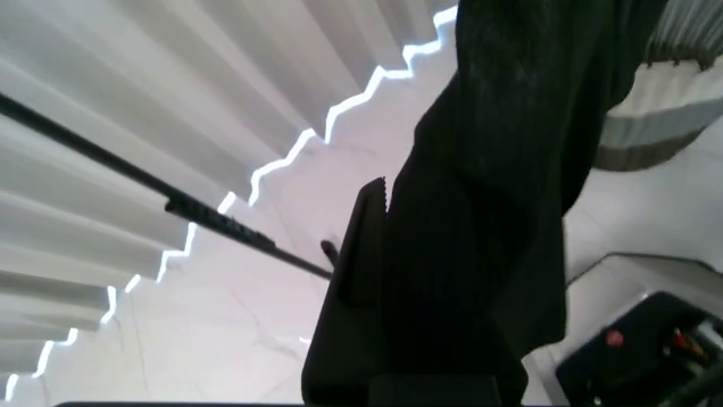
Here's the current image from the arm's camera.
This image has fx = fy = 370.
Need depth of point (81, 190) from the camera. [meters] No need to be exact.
1.16 meters
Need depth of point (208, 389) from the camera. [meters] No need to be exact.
1.27 meters
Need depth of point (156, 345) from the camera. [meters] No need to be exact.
1.42 meters
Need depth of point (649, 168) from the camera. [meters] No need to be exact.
1.01 meters
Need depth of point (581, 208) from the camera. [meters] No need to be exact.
1.04 meters
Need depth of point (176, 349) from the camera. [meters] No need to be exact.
1.38 meters
